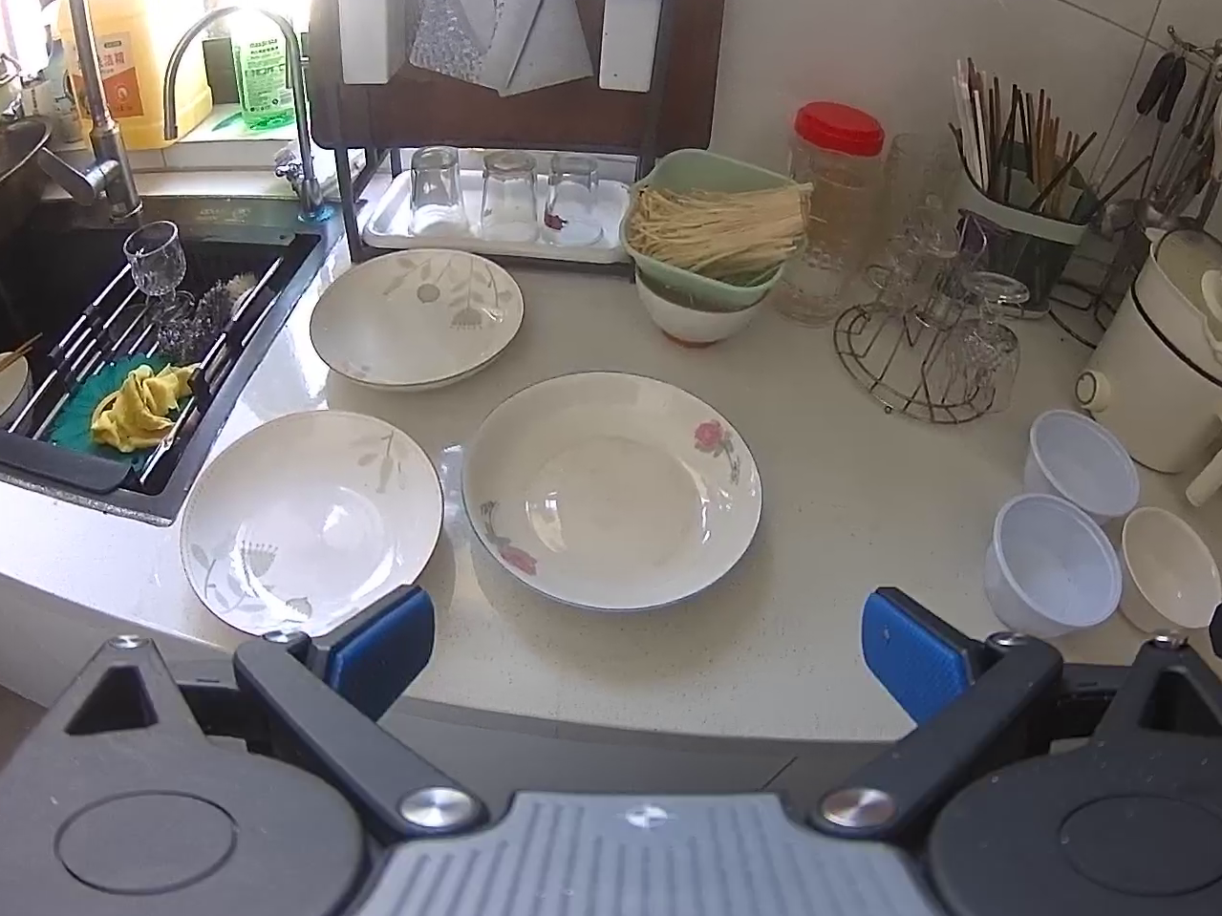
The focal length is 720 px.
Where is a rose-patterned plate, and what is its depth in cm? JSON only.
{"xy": [612, 493], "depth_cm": 51.4}
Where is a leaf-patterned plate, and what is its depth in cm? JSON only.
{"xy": [311, 521], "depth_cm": 46.6}
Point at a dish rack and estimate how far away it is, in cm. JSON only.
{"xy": [498, 116], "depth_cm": 64.8}
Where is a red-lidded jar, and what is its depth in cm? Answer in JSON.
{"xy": [837, 211], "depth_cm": 58.9}
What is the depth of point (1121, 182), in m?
0.625
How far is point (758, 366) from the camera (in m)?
0.635
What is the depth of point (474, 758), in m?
0.439
